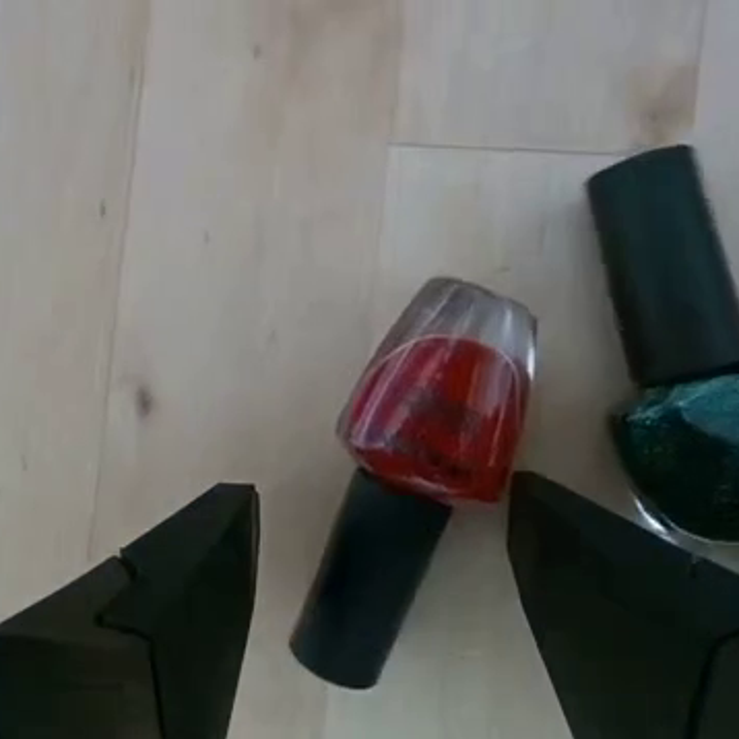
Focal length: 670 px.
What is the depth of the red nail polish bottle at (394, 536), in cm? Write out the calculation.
Actual size ≈ 6.4 cm
Endpoints: (345, 684), (477, 287)
Size in the image = √((477 - 345)² + (684 - 287)²) = 418 px
Distance from the camera = focal length · actual size / size in the image = 670 · 6.4 / 418 = 10.3 cm
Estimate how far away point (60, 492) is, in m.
0.119
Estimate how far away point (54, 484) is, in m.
0.119
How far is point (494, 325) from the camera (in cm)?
9.7
